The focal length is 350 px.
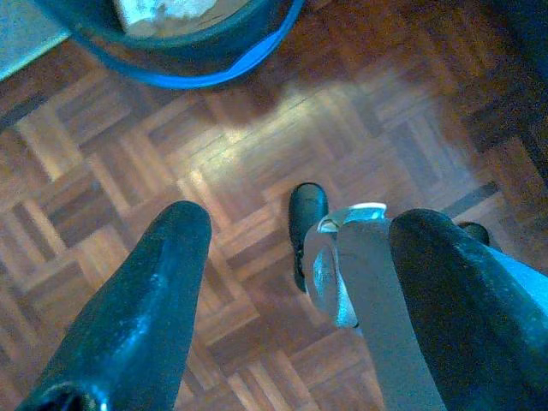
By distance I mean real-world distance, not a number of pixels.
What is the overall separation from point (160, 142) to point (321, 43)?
341mm

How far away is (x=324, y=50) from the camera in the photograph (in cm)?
60.6

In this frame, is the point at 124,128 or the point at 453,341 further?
the point at 124,128

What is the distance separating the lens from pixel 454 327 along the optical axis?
0.069 meters

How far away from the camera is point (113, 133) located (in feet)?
2.090

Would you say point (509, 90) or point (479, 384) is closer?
point (479, 384)

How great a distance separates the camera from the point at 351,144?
2.031 ft

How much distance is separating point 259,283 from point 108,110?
0.427 m

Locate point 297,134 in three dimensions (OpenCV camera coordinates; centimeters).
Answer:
(4.3, -12.9, 62.1)

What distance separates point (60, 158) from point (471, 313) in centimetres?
73.6

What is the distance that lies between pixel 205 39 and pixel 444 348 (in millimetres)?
368

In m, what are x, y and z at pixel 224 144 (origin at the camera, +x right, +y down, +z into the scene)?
(-0.089, -0.112, 0.630)

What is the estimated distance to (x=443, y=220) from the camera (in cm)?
8.6

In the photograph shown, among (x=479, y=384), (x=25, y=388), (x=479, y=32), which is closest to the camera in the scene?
(x=479, y=384)

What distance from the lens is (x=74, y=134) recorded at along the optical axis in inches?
25.19

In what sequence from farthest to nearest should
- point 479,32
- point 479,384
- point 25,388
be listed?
point 25,388 > point 479,32 > point 479,384

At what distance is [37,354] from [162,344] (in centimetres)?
80.2

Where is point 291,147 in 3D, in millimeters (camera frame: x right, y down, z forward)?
(32, -105, 623)

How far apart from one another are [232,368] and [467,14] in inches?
30.57

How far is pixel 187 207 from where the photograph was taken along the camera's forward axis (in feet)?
0.312

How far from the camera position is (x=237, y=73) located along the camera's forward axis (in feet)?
1.483

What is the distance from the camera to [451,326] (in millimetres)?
70
